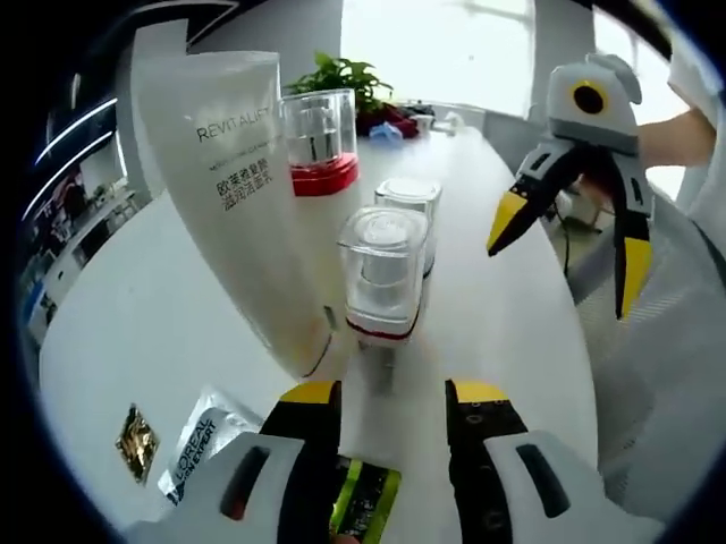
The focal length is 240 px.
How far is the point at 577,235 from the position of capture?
5.884ft

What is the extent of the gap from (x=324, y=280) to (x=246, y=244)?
6.1 centimetres

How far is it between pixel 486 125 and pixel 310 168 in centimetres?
141.4

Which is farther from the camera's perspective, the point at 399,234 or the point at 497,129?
the point at 497,129

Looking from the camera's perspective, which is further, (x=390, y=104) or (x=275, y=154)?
(x=390, y=104)

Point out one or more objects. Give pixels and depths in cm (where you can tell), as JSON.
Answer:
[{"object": "small capped bottle", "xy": [383, 278], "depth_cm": 7.8}, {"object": "tall tube", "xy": [244, 193], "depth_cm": 6.1}, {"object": "table", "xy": [125, 329]}, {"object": "pump bottle", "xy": [320, 170], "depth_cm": 9.8}]

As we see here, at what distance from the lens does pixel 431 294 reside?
0.219 meters

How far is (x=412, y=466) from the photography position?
0.114 m

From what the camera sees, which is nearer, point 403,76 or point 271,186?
point 271,186

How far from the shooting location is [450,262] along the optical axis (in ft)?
0.832

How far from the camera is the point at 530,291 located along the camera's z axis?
0.221m

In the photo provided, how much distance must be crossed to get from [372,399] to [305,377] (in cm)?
4.8

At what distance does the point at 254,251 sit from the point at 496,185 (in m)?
0.503

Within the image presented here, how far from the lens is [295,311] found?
4.05 inches

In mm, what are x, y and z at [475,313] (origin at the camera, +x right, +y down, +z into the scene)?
(80, 30, 203)

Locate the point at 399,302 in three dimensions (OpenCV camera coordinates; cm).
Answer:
(0.5, 0.8, 8.5)

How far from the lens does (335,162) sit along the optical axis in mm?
102

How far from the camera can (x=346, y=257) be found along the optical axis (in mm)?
78
